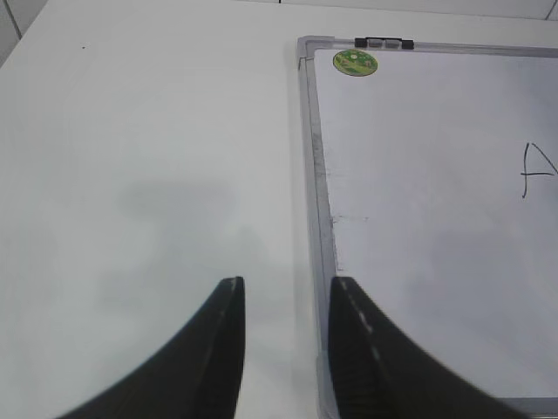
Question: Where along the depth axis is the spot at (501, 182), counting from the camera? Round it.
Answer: Roughly 41 centimetres.

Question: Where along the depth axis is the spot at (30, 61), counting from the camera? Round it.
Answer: Roughly 50 centimetres.

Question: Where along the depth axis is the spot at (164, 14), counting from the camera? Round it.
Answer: Roughly 58 centimetres.

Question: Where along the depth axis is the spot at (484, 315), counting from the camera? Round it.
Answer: Roughly 33 centimetres.

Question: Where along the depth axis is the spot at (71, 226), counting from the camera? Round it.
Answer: Roughly 36 centimetres.

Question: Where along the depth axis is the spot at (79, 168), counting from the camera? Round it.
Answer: Roughly 40 centimetres.

